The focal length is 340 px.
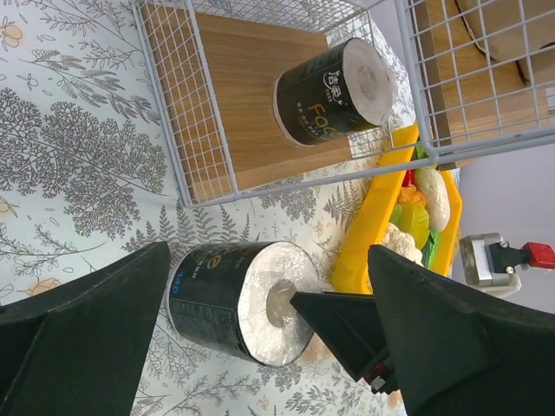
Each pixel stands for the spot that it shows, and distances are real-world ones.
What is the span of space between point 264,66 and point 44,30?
0.743 ft

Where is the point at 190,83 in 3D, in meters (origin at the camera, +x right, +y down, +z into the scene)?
(-0.079, -0.126, 0.335)

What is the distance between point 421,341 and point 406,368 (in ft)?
0.054

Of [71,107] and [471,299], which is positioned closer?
[471,299]

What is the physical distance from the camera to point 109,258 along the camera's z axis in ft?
0.933

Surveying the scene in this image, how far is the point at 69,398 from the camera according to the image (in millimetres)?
78

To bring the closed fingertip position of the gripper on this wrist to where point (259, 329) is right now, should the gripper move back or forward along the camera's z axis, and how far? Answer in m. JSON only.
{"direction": "forward", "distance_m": 0.107}

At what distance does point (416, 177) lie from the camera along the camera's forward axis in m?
0.623

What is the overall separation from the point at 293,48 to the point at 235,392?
0.424 meters

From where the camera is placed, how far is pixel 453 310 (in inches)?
3.15

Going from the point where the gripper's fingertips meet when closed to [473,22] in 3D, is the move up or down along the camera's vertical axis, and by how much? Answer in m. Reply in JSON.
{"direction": "up", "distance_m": 0.121}

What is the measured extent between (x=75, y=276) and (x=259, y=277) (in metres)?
0.146

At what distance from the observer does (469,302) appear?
0.083 m

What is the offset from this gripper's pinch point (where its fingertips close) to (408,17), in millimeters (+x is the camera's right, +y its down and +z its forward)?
(66, -108, 8)

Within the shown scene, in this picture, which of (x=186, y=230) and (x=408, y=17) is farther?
(x=186, y=230)

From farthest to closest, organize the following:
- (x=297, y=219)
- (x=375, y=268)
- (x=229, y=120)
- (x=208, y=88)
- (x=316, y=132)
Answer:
(x=297, y=219) > (x=316, y=132) > (x=229, y=120) > (x=208, y=88) > (x=375, y=268)

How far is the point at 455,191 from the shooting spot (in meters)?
0.701

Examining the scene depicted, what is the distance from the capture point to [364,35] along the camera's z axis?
0.584 meters

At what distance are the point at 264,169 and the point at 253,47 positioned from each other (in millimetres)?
145

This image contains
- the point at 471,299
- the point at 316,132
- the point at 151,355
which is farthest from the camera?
the point at 316,132

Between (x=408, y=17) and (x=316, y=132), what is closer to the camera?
(x=408, y=17)

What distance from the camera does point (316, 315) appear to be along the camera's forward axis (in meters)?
0.278

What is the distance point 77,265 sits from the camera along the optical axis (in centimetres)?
26.7

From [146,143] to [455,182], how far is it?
0.836 meters

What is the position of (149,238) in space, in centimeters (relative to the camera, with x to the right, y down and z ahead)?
(-11.0, 2.5, 30.9)

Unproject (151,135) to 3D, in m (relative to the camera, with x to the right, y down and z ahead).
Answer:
(-0.112, -0.071, 0.317)

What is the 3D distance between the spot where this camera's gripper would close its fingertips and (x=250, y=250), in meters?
0.123
